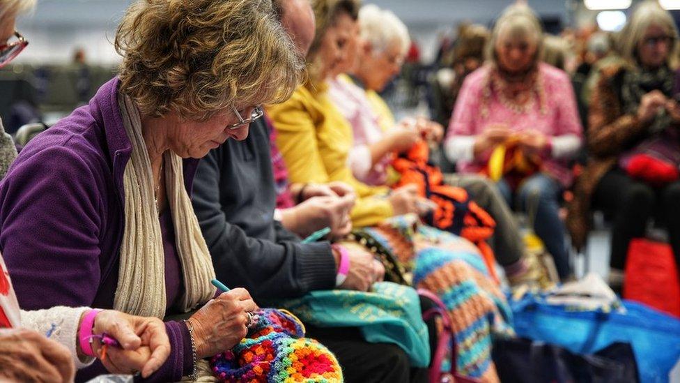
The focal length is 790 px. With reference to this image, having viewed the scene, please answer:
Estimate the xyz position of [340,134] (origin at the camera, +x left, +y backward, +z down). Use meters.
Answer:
(0.00, -2.77, -0.20)

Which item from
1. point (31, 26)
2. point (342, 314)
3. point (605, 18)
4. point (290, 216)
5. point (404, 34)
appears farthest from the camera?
point (31, 26)

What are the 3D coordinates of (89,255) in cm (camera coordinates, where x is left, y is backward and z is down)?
(39, -124, 10)

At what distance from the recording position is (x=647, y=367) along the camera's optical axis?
2.66m

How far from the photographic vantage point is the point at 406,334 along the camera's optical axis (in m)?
1.81

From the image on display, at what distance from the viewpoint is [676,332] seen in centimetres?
266

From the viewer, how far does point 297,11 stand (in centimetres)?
187

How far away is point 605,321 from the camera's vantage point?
2.74 metres

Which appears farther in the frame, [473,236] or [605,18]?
[605,18]

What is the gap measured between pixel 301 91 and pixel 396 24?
1351 mm

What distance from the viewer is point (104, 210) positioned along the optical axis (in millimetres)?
1282

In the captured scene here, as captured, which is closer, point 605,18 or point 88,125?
point 88,125

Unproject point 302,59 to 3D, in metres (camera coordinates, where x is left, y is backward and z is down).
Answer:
(0.07, -1.59, -0.26)

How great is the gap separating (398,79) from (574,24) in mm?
3728

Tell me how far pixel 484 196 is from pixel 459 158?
2.37ft

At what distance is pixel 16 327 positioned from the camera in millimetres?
1055

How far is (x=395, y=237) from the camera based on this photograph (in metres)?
2.39

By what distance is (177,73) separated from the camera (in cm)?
131

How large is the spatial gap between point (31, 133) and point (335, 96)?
4.69 feet

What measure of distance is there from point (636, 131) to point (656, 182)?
28 cm

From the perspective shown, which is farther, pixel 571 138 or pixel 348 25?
pixel 571 138

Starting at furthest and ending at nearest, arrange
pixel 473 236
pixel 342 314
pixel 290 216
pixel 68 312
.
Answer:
pixel 473 236 > pixel 290 216 > pixel 342 314 > pixel 68 312

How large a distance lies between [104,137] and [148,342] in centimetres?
37
